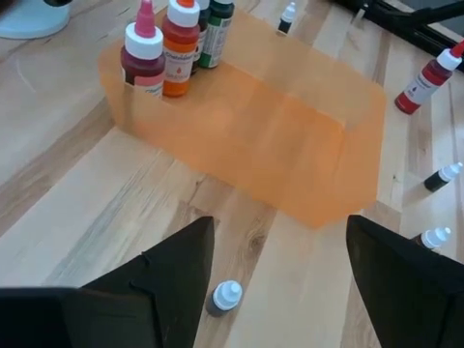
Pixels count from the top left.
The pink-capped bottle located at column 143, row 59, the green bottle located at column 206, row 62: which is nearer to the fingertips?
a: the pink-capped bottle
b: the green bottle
a: the pink-capped bottle
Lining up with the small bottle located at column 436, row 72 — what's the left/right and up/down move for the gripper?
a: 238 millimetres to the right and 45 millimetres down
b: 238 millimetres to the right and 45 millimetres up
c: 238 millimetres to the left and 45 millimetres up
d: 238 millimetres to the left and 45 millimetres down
b: 238 millimetres to the right and 45 millimetres up
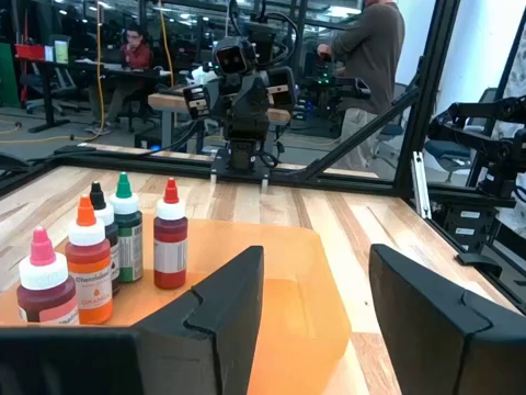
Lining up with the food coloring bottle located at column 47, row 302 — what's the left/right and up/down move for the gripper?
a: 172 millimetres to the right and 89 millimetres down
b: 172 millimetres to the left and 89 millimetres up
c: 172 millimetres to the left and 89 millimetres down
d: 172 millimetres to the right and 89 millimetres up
c: 172 millimetres to the left and 89 millimetres down
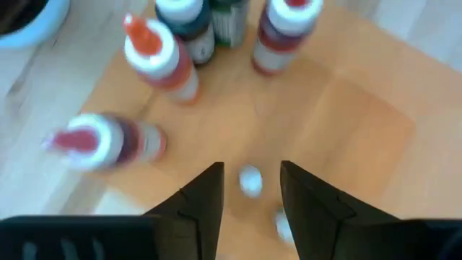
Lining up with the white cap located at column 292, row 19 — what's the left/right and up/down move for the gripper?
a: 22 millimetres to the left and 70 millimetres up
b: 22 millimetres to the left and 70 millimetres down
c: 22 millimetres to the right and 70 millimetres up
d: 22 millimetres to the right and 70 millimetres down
c: 22 millimetres to the right and 70 millimetres up
